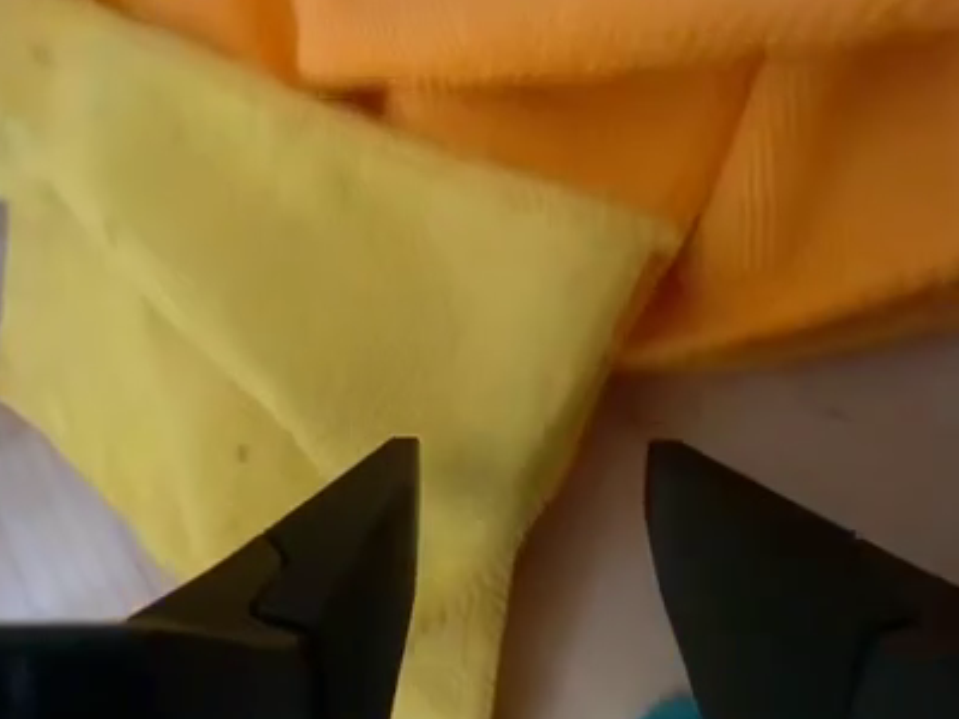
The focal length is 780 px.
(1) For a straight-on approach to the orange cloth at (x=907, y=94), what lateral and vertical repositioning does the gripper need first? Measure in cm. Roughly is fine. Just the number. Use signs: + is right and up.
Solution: [4, 5]
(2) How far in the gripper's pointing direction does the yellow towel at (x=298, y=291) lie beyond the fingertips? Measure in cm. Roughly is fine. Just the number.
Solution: 5
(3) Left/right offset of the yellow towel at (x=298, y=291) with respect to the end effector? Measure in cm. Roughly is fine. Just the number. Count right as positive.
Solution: -5
